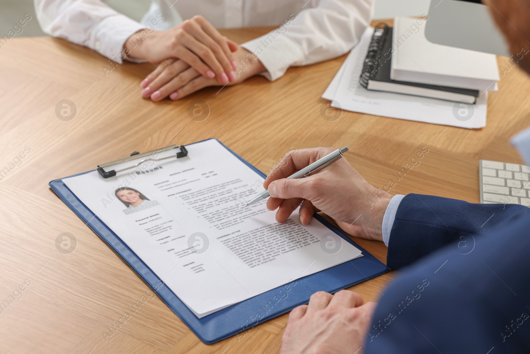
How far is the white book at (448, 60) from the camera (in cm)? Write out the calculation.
Edges: (392, 48), (496, 61)
Physical span ≈ 30.6 cm
Apparent span = √((496 - 392)² + (61 - 48)²) = 105 px
Focal length ≈ 440 px
Depth = focal length × physical span / apparent span = 440 × 30.6 / 105 = 128.2 cm
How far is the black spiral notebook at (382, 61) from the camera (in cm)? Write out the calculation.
Edges: (360, 76), (478, 92)
Physical span ≈ 35.0 cm
Apparent span = √((478 - 360)² + (92 - 76)²) = 119 px
Depth = focal length × physical span / apparent span = 440 × 35.0 / 119 = 129.4 cm
